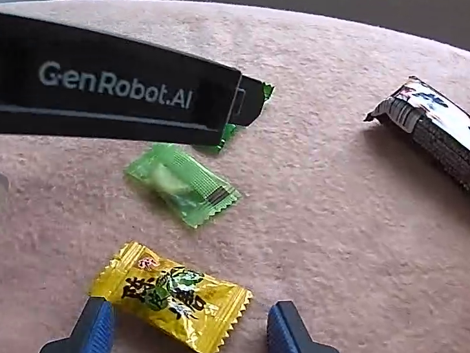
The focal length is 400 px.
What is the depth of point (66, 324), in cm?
13.3
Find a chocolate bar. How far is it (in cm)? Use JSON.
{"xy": [452, 144], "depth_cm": 13.7}
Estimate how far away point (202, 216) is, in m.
0.151
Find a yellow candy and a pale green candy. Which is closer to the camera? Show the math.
Yellow candy: at (172, 304), depth ~ 12.4 cm
Pale green candy: at (184, 183), depth ~ 16.0 cm
Comparison: 12.4 < 16.0
Closer to the camera: yellow candy
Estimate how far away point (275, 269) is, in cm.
13.6
